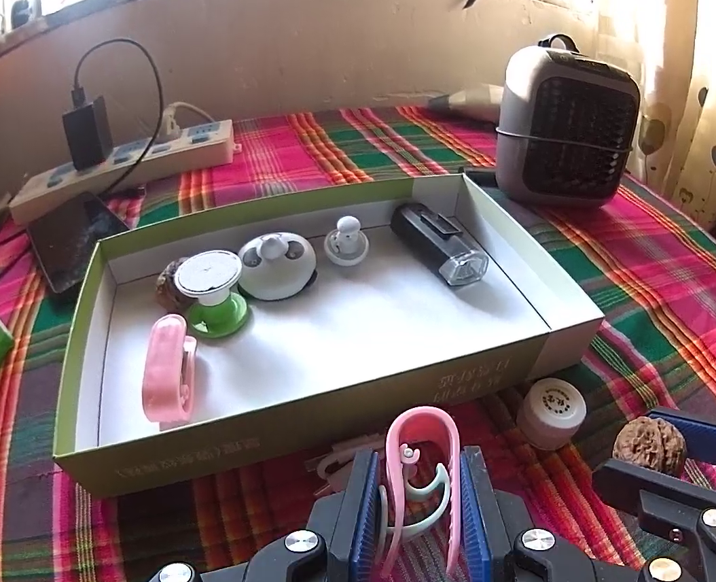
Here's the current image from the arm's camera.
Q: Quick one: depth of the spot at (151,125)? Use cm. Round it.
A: 48 cm
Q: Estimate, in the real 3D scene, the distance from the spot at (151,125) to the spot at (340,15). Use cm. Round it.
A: 28 cm
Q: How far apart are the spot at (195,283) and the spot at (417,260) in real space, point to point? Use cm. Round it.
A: 13 cm
